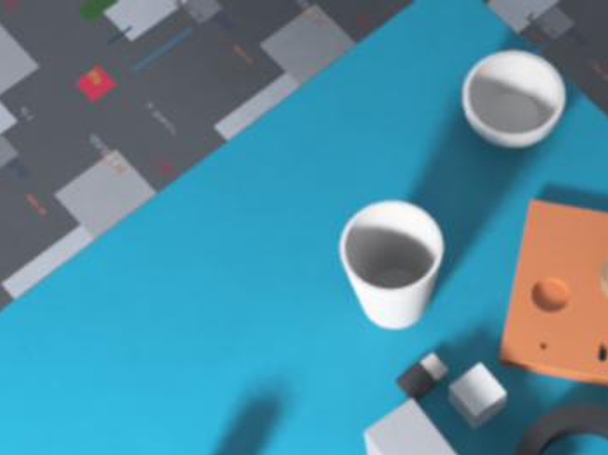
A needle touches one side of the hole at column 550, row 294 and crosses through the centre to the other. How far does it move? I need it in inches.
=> 1
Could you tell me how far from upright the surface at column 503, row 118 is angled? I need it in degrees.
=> 90
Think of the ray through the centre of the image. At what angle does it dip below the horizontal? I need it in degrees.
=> 63
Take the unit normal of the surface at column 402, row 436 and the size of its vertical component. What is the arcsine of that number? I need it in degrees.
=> 90
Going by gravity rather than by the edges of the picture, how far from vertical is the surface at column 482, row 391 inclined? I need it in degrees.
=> 90
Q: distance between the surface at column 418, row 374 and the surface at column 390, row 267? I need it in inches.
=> 4
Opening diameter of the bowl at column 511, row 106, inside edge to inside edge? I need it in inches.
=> 3
